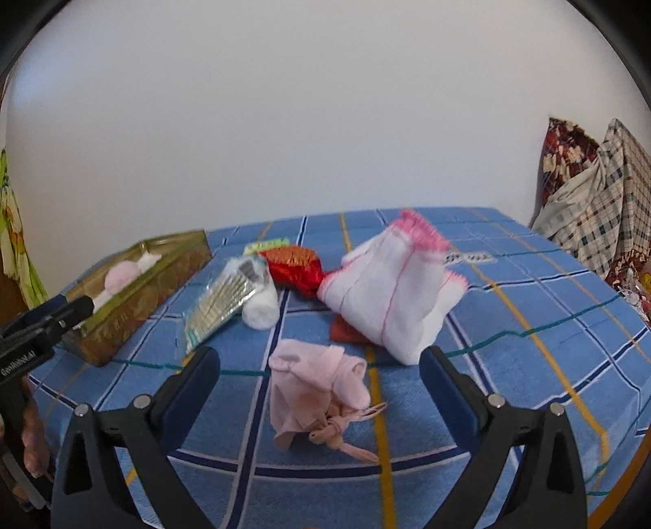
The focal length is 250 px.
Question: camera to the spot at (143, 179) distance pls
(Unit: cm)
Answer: 46.6 cm or so.

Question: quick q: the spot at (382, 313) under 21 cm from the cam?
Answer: yep

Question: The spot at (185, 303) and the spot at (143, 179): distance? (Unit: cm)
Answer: Estimated: 44.1 cm.

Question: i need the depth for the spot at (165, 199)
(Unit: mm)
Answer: 496 mm from the camera.

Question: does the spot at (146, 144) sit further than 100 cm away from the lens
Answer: nope

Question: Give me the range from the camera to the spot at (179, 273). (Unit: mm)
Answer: Depth: 297 mm.

